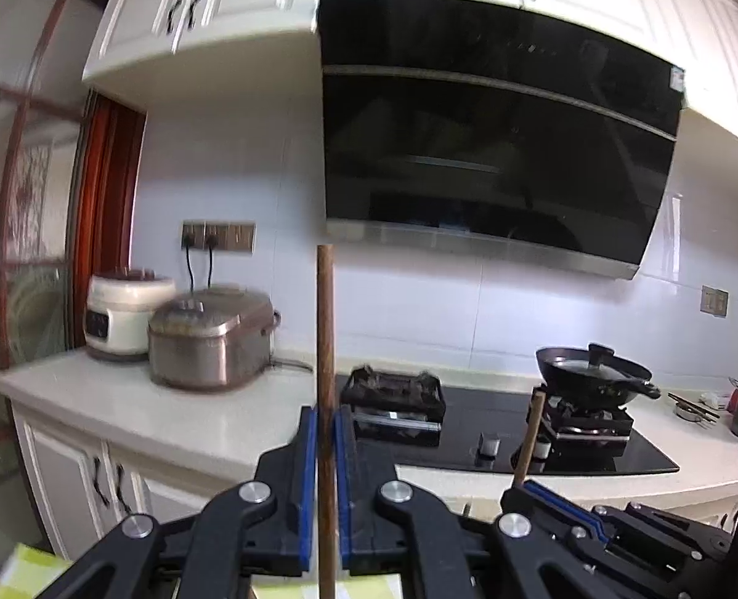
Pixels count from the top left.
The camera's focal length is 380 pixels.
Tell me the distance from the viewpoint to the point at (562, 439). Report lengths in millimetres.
686
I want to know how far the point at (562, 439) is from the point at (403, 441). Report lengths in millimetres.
348
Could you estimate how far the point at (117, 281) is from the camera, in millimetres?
840
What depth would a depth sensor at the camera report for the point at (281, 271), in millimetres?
1101
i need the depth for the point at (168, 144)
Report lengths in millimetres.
1099
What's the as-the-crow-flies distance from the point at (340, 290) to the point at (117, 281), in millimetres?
625
